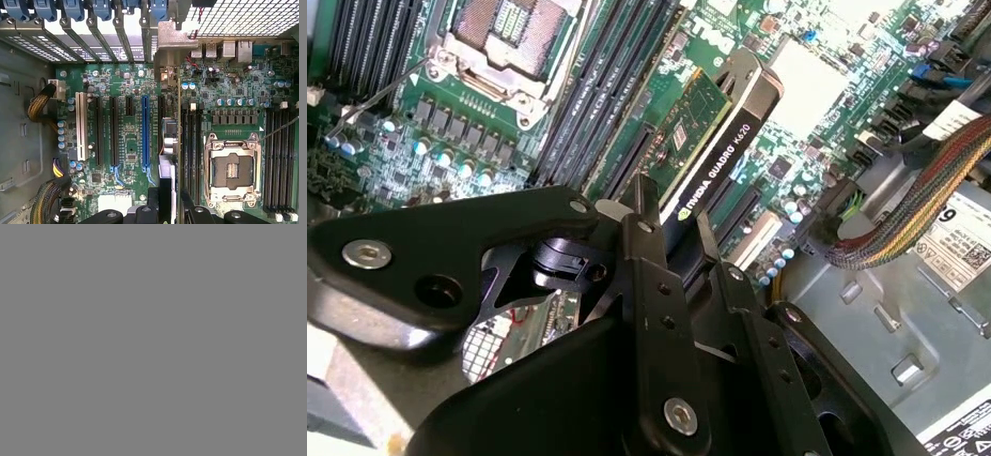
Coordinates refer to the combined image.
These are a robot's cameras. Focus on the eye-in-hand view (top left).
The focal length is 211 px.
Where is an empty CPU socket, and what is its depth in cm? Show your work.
Position in the image: (233, 169)
Endpoints: (232, 140), (232, 200)
Size in the image = 200 - 140 = 60 px
True size ≈ 8.1 cm
Depth = focal length · true size / size in the image = 211 · 8.1 / 60 = 28.5 cm
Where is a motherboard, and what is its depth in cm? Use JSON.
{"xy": [115, 80], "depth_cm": 26.9}
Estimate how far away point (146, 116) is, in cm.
26.8
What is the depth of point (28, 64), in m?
0.22
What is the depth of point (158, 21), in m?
0.16
